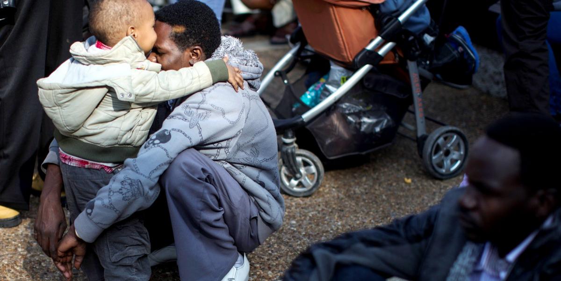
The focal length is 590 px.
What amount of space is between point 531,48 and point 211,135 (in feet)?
7.90

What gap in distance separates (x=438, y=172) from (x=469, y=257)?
2.31 meters

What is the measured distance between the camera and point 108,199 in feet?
6.95

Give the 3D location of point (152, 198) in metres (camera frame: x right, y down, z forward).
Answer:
(-0.48, 0.22, 2.19)

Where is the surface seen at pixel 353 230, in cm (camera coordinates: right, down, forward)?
(40, 50, 323)

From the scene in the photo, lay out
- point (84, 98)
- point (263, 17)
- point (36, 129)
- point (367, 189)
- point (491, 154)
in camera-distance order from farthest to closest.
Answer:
point (263, 17)
point (367, 189)
point (36, 129)
point (84, 98)
point (491, 154)

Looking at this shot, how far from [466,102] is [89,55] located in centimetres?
387

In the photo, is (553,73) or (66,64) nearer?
(66,64)

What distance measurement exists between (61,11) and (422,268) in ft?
8.07

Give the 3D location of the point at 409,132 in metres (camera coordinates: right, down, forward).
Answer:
(1.03, -0.06, 4.65)

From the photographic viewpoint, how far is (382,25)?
11.1ft

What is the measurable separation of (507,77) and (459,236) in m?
2.59

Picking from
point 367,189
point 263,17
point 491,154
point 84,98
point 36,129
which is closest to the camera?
point 491,154

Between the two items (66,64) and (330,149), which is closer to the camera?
(66,64)

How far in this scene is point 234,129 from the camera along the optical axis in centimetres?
230

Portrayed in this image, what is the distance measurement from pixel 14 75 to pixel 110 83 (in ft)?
3.51

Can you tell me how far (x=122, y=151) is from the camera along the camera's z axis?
2.34 metres

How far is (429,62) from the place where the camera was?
3.78 meters

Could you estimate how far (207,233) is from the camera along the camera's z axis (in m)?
2.25

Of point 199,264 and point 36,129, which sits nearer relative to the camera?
point 199,264

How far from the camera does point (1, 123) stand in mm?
2973

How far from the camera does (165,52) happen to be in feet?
7.89

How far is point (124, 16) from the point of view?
89.1 inches
